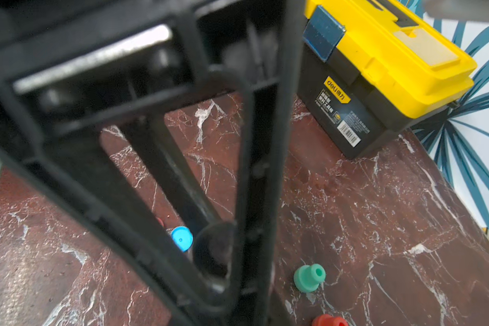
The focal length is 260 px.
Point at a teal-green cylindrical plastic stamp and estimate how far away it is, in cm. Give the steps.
Location: (310, 274)
Edge pixels: (298, 288), (320, 265)
Size in the image = √((320 − 298)² + (288 − 265)²) = 32 px
Physical size ≈ 3.8 cm
Distance = focal length × physical size / size in the image = 260 × 3.8 / 32 = 30.9 cm
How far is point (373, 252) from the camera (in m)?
0.370
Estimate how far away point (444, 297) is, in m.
0.359
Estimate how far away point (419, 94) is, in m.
0.336
